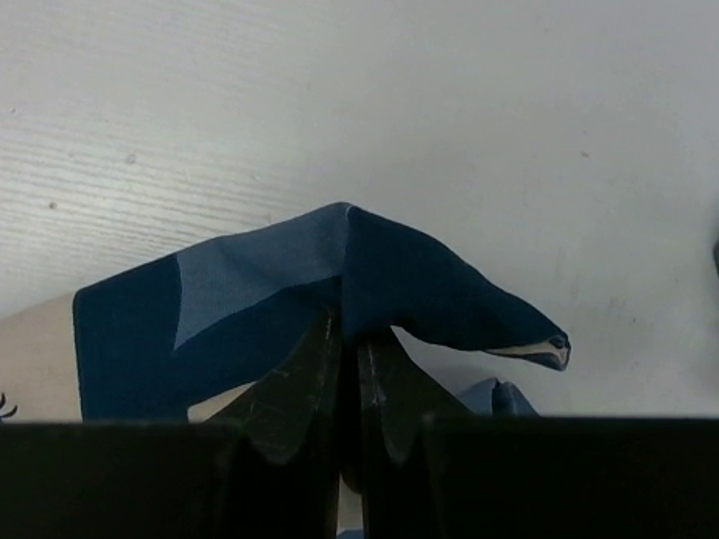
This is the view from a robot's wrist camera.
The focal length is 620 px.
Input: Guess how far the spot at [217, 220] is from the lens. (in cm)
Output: 26.7cm.
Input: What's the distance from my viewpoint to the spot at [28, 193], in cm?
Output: 25.4cm.
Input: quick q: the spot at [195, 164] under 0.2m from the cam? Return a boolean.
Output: False
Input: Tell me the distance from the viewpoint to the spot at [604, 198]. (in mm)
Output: 295mm.
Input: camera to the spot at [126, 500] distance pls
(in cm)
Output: 3.5cm.
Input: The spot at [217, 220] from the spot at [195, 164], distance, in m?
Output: 0.026m.
